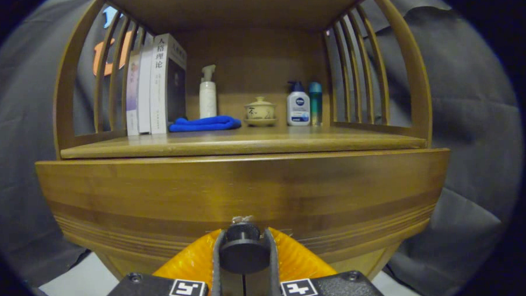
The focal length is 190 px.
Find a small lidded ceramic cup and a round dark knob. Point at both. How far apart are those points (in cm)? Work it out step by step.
Small lidded ceramic cup: at (259, 110), depth ≈ 44.1 cm
Round dark knob: at (243, 249), depth ≈ 10.3 cm
Gap in the image plane ≈ 19.8 cm
Depth gap = 44.1 - 10.3 = 33.8 cm
Straight-line distance = √(gap in the image plane² + depth gap²) = √(19.8² + 33.8²) = 39.2 cm
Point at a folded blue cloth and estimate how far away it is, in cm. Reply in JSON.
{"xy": [206, 124], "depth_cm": 38.1}
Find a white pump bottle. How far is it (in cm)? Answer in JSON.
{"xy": [207, 93], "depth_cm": 45.7}
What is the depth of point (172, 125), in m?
0.375
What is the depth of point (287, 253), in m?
0.100
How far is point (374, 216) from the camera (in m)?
0.165
